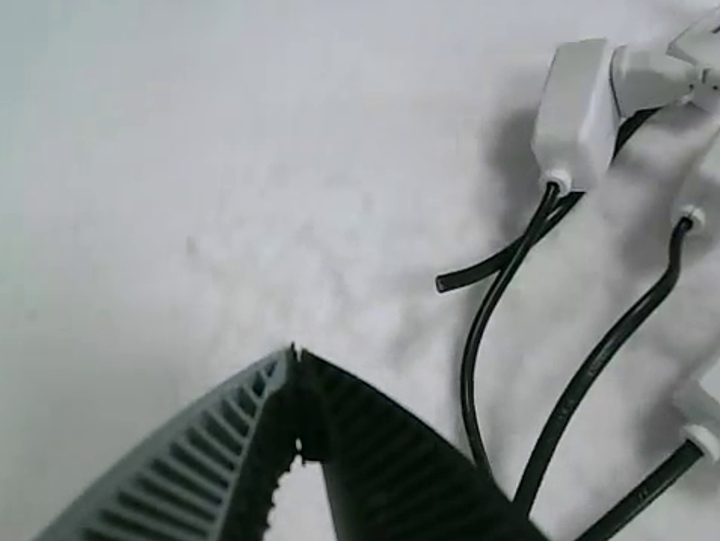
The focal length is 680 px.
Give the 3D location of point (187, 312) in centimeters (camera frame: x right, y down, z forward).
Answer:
(-5.4, 1.3, 21.6)

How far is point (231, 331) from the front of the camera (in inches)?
8.34

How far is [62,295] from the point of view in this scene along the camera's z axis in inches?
8.71

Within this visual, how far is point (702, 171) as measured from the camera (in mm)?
200

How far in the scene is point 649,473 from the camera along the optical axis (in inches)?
7.42

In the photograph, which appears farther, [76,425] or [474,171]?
[474,171]

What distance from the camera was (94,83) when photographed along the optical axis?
25.8cm

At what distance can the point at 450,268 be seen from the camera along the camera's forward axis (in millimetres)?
215

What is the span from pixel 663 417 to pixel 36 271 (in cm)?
19.6

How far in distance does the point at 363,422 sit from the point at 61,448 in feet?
0.43

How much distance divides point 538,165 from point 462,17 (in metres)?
0.07

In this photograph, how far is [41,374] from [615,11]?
0.23 meters

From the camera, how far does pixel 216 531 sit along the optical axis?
0.279 ft

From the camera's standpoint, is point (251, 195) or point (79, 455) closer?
point (79, 455)

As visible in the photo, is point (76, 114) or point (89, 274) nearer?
point (89, 274)

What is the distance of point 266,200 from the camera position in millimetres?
230

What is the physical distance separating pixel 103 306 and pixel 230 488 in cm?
14.3

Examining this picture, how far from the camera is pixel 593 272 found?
8.35 inches

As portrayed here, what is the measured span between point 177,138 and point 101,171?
0.03 metres

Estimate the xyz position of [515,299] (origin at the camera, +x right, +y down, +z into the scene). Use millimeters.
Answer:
(47, 9, 211)

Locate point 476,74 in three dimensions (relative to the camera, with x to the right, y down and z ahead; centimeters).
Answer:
(4.2, -7.0, 24.7)
